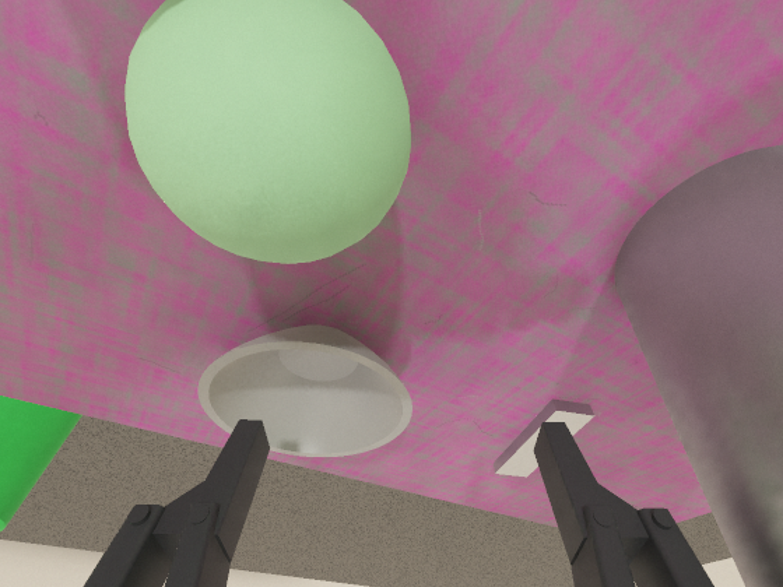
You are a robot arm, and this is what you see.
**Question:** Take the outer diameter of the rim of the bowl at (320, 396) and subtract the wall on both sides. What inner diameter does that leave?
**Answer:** 7.7cm

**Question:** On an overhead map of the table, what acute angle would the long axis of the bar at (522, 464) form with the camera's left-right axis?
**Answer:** 77°

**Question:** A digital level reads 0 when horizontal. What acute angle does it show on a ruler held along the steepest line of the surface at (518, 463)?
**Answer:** 1°

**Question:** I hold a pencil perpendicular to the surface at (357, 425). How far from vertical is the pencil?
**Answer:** 54°

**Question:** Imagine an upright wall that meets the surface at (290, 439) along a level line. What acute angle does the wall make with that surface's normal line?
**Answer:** 59°

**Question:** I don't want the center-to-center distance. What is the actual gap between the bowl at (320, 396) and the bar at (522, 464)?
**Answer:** 8.5cm

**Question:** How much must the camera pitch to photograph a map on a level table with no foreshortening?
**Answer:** 42°

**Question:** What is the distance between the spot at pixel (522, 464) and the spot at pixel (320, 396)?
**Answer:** 14.1cm

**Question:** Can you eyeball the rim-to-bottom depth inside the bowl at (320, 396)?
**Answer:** 2.7cm

